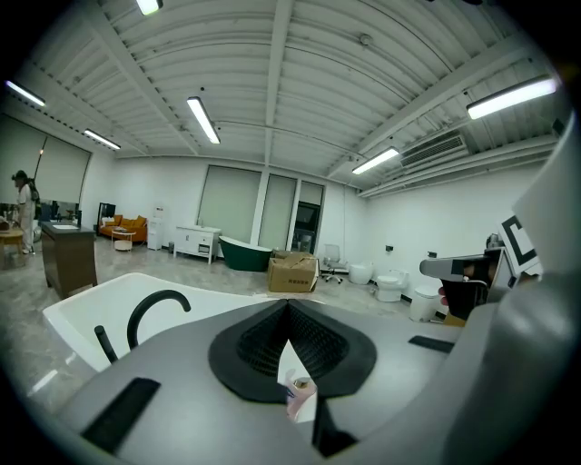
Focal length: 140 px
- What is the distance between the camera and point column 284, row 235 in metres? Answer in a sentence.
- I'd estimate 3.83 meters.
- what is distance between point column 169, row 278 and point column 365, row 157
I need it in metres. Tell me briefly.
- About 4.05 meters.
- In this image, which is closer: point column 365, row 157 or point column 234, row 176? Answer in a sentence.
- Point column 365, row 157 is closest.
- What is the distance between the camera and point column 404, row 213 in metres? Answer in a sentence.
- It's 2.63 meters away.
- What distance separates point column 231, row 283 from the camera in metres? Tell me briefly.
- 2.19 meters or so.
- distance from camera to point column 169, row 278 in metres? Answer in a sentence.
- It's 1.77 meters away.
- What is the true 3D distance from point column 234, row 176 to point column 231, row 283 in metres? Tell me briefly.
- 2.87 meters or so.
